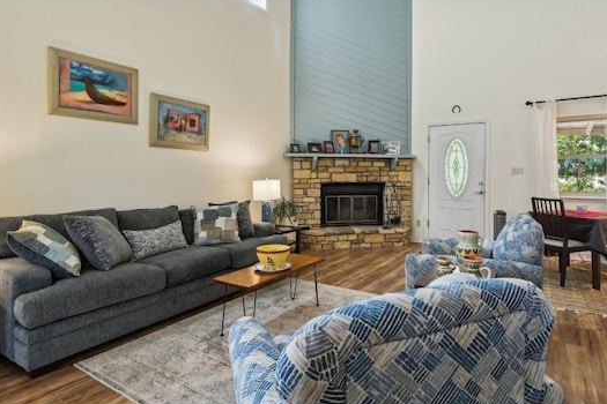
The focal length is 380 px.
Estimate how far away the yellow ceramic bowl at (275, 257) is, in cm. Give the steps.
Endpoints: (256, 253), (290, 253)
Actual size ~ 27.0 cm
Size in the image = 290 - 256 = 34 px
Distance from the camera = focal length * actual size / size in the image = 380 * 27.0 / 34 = 301.8 cm
